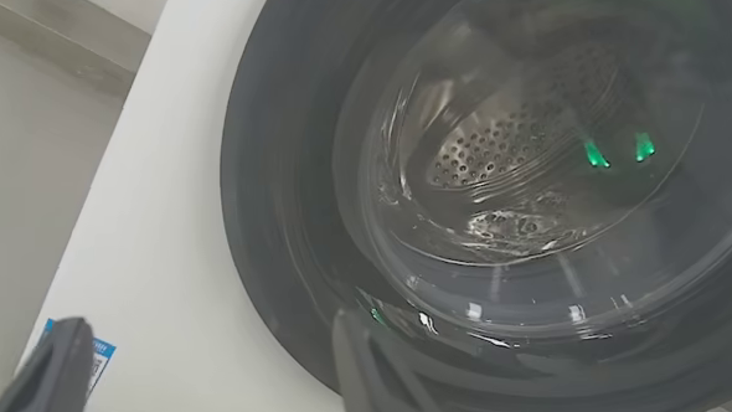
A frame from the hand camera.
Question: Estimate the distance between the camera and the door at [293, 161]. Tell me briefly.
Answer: 16.1 inches or so.

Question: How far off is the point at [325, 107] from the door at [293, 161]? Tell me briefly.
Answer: 1.6 inches

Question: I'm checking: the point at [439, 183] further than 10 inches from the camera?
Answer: yes

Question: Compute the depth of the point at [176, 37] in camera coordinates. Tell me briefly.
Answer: Roughly 15.0 inches from the viewpoint.

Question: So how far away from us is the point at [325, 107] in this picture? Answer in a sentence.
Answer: The point at [325, 107] sits about 15.9 inches away.

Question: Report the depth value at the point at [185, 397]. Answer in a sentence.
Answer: It's 21.3 inches away.

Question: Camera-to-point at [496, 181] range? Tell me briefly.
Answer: Approximately 20.6 inches.

